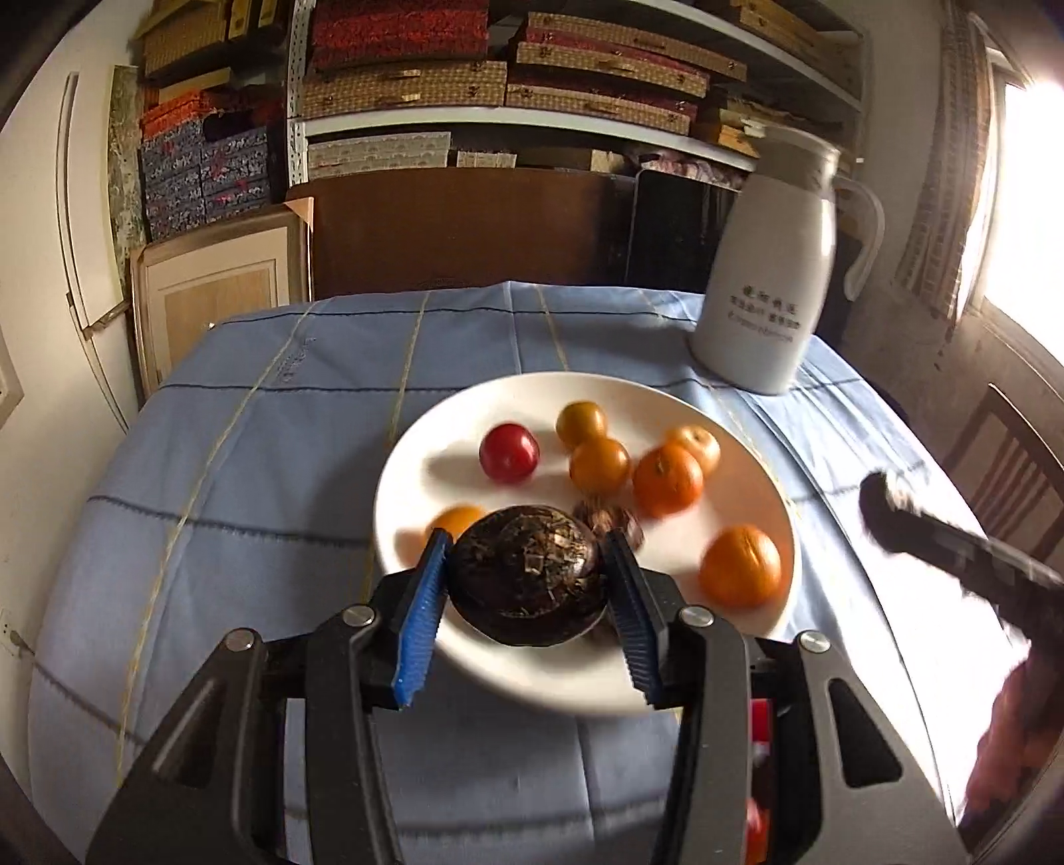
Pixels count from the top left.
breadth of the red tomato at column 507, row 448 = 3.6 cm
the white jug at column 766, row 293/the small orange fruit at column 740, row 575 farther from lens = The white jug
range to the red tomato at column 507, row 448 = 24.6 cm
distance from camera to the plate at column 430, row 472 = 25.2 cm
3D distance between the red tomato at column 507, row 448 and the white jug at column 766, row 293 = 31.1 cm
